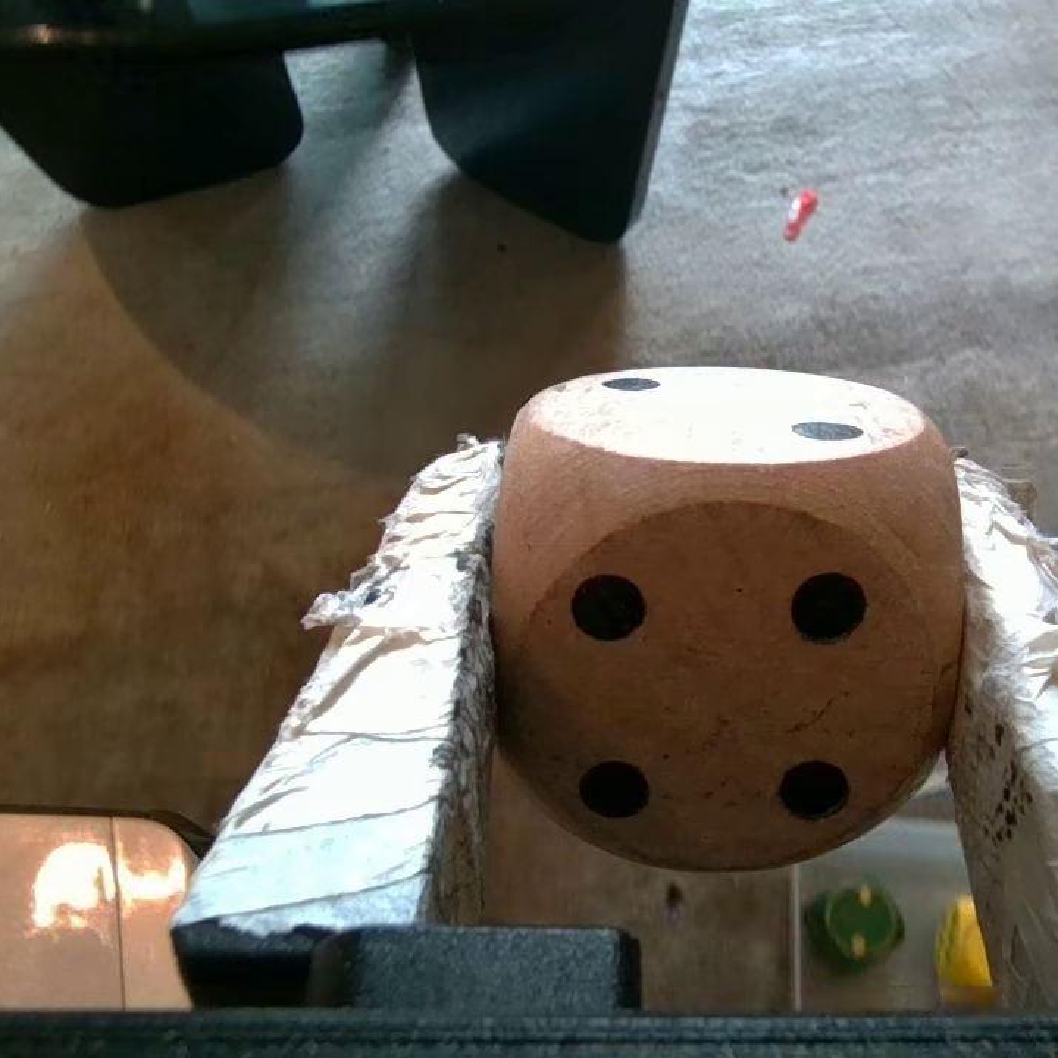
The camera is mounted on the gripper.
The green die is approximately 5.9 cm in width.
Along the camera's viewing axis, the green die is 60.4 cm out.
